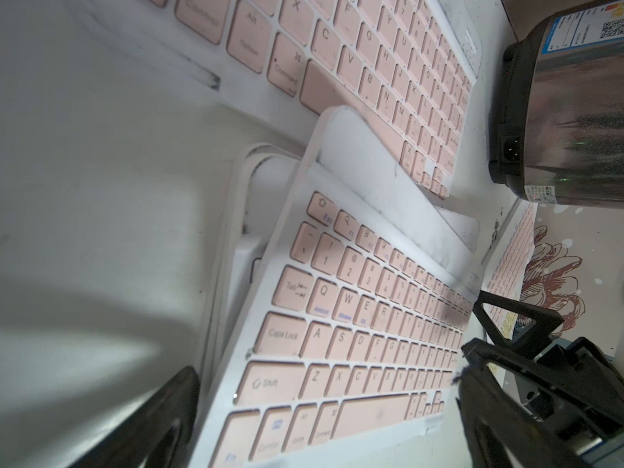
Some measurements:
Prompt: Which sits further from the lens, point (38,173) or point (144,390)? Tell me briefly.
Response: It's point (144,390).

Prompt: How far into the scene is point (198,192), counting from the camera (cm)? Tell me briefly.
Response: Estimated at 9.3 centimetres.

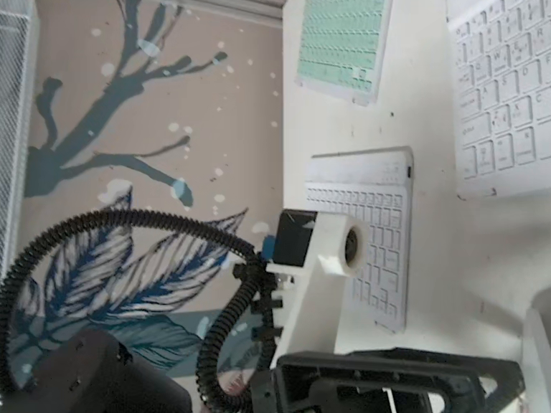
Prompt: Which sits further from the lens, point (294,343) or point (211,21)? Tell me briefly.
Response: It's point (211,21).

Prompt: How far into the scene is point (16,155), counting from the camera (cm)? Tell me briefly.
Response: Estimated at 67.8 centimetres.

